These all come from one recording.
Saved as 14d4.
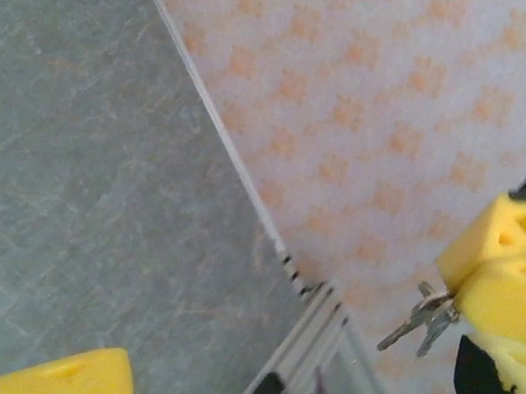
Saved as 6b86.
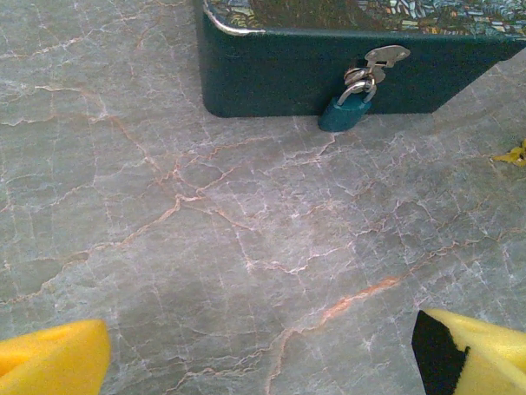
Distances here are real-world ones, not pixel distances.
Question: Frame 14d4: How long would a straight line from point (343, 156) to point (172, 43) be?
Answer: 0.302 m.

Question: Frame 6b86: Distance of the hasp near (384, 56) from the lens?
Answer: 0.167 m.

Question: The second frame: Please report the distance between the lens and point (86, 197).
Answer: 0.180 m.

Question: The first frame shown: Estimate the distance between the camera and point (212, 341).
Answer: 0.577 m.

